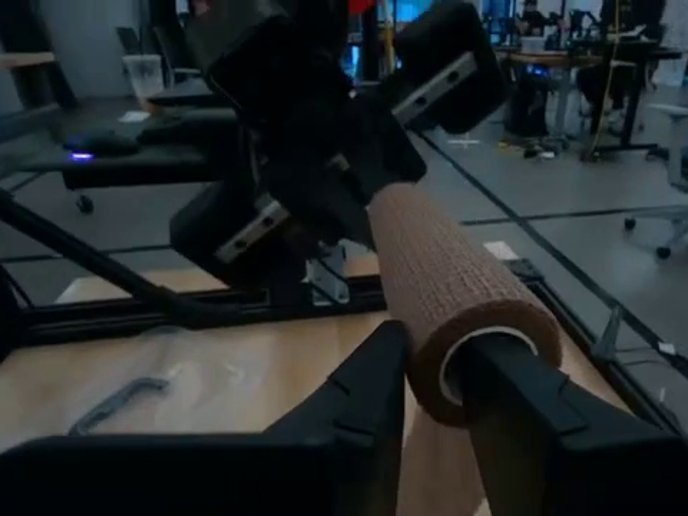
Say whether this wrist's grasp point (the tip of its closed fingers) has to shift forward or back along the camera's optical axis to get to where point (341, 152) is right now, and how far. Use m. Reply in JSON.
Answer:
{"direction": "forward", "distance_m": 0.117}

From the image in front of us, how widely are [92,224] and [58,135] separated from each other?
60.4cm

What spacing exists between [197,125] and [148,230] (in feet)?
7.20

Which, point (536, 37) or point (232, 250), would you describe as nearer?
point (232, 250)

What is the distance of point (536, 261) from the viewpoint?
236.3cm

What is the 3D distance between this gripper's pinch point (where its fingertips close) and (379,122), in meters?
0.14

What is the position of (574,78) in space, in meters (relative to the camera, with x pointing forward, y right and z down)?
(4.282, 2.235, -1.748)

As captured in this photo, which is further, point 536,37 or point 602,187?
point 536,37

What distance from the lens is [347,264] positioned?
0.78 m

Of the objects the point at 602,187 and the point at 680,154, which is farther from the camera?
the point at 602,187

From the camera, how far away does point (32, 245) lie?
2827 millimetres

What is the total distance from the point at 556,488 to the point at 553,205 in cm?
329.4

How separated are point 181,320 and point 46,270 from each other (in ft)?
7.59

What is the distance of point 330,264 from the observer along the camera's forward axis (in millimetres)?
707

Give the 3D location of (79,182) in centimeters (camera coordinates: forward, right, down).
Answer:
(97.5, -52.4, -15.0)

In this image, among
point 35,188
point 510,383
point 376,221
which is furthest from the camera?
point 35,188

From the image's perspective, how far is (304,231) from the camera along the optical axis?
247 millimetres

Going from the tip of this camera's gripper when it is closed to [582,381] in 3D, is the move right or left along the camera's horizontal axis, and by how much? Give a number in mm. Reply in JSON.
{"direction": "right", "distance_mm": 254}

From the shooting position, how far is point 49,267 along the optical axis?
257.5 centimetres

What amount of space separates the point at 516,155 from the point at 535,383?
14.548 ft

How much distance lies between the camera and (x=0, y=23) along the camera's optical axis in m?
5.01

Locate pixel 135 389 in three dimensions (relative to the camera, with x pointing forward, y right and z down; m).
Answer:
(0.548, -0.235, 0.149)

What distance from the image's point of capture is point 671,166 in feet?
7.28

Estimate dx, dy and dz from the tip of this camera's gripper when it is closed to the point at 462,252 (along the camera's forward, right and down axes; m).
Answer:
(0.007, 0.009, -0.020)

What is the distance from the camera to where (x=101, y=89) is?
6.00 meters

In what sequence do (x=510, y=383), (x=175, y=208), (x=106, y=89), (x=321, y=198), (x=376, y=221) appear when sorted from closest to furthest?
(x=510, y=383) → (x=376, y=221) → (x=321, y=198) → (x=175, y=208) → (x=106, y=89)

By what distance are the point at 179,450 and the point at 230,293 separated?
2.220 feet
